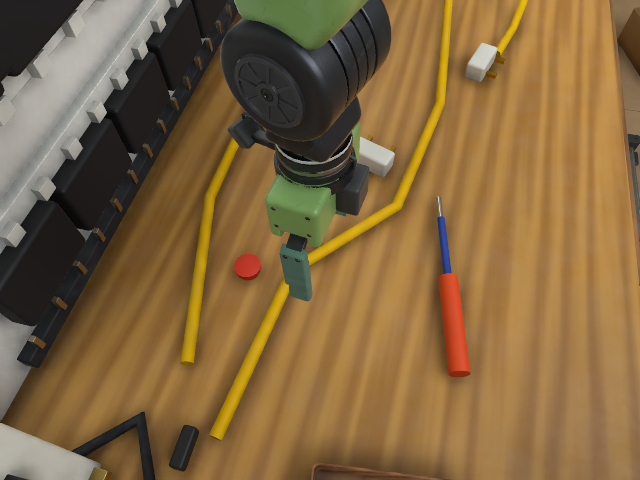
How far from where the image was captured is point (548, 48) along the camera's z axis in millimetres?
1008

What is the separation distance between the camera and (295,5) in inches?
10.21

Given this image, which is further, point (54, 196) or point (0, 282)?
point (54, 196)

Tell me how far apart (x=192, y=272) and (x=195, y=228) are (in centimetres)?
8.0

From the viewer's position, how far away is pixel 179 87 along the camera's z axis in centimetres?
91.5

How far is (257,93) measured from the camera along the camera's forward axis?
31.9cm

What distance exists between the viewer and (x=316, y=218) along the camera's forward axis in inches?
15.56

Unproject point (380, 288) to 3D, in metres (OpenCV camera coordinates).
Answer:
(0.088, 0.071, 0.726)

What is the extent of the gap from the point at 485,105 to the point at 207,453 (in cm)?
74.8

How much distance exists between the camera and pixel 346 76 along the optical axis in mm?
307

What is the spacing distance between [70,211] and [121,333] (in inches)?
7.18

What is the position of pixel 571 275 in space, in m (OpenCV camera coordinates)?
(0.368, 0.052, 0.729)

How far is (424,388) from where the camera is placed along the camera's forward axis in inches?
25.44

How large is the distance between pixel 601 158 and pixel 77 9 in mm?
824

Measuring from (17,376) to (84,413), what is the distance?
0.334ft

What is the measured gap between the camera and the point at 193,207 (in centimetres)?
81.6

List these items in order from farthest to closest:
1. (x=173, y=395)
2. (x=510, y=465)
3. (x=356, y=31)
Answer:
(x=173, y=395) → (x=510, y=465) → (x=356, y=31)

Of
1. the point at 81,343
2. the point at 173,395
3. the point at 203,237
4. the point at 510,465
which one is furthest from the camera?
the point at 203,237

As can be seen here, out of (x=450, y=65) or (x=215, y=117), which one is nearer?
(x=215, y=117)

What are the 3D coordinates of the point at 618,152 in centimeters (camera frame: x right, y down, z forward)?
(51.2, -15.0, 85.4)

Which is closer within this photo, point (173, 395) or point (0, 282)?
point (0, 282)

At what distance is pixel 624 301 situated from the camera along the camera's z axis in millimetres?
704

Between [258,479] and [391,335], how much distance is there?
249 mm
